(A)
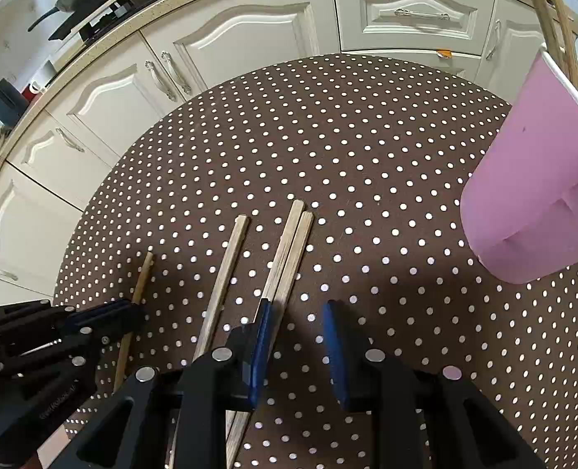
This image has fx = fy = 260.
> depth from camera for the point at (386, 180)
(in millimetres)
Roughly 142 mm from the viewpoint.
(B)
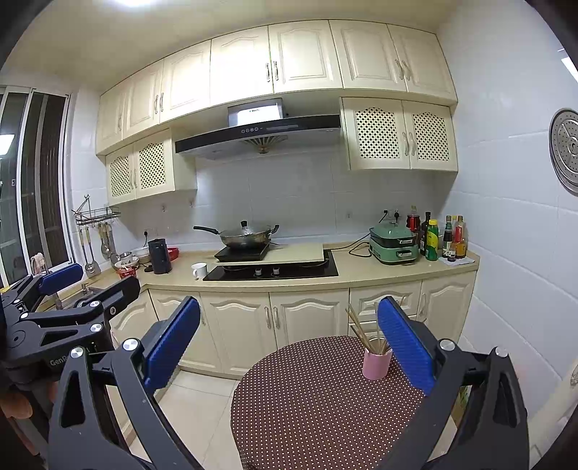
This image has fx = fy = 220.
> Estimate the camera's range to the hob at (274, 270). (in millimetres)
It's 1173 mm away.
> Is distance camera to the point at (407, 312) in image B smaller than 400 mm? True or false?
False
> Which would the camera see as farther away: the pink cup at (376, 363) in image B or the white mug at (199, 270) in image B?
I'd go with the white mug.
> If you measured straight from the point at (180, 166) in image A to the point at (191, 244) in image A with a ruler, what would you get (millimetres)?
I'd say 71 mm.
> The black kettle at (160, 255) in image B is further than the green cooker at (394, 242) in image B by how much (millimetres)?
By about 200 mm.
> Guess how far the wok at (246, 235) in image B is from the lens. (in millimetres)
Somewhere near 1238 mm.
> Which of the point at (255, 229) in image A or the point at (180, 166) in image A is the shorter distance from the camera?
The point at (255, 229) in image A is nearer.
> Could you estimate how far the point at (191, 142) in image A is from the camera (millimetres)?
Its depth is about 191 mm.
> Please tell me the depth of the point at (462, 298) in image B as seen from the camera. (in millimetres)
About 977 mm from the camera.
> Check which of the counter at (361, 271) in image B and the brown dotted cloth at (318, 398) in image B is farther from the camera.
The counter lies farther out.
